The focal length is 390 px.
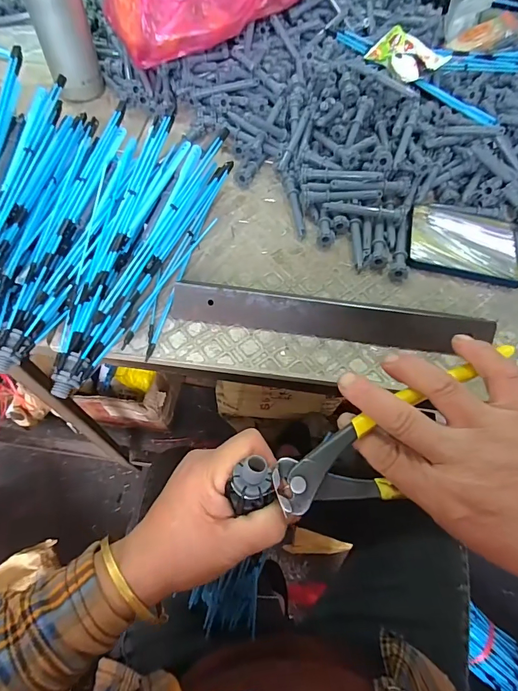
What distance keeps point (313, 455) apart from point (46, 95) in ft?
1.467

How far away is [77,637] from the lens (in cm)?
22.0

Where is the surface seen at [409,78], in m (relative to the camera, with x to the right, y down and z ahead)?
(0.196, -0.348, 0.504)

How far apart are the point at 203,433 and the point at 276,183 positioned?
802 mm

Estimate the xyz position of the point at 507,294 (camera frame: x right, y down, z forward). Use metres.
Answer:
(0.274, -0.056, 0.426)

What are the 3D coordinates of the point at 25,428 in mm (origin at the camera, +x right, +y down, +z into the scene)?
(-597, 211, 986)

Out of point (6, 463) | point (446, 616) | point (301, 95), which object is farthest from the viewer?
point (6, 463)

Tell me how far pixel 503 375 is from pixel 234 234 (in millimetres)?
326

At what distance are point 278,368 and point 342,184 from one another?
24.2 cm

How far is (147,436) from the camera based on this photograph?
42.92 inches

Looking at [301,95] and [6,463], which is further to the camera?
[6,463]

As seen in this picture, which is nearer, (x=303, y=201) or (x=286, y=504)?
(x=286, y=504)

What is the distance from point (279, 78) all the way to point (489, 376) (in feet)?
1.635

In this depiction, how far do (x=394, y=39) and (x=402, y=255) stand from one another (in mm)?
325

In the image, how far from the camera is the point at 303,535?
0.921 meters

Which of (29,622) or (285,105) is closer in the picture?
(29,622)

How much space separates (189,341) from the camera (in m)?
0.382

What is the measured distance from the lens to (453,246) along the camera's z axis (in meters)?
0.483

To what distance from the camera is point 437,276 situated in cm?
43.7

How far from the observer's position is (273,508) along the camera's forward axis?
0.772ft

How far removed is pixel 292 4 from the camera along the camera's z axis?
21.64 inches

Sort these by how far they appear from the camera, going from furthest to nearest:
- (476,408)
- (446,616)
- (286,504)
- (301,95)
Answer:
1. (301,95)
2. (446,616)
3. (286,504)
4. (476,408)

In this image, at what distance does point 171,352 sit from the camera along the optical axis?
1.226ft
